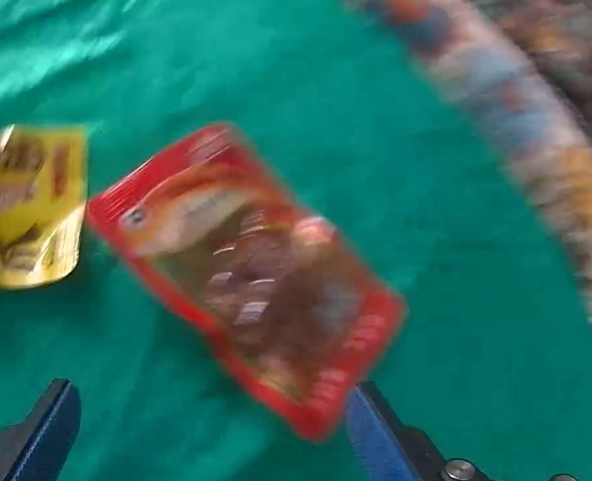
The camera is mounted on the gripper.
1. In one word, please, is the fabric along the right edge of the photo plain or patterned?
Patterned
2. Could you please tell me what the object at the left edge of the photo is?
It is a shiny yellow packet, only partly in view.
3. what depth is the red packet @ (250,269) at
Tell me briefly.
About 0.158 m from the camera.
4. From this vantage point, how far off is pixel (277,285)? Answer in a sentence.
I'd say 0.160 m.
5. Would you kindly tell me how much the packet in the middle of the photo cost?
I'm sorry, but I can't tell its price from the photo.
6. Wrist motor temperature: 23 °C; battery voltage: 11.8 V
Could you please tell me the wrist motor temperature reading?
It is 23 °C.
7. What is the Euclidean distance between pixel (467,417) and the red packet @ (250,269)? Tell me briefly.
Approximately 0.140 m.
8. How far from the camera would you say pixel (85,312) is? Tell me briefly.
Estimated at 0.140 m.
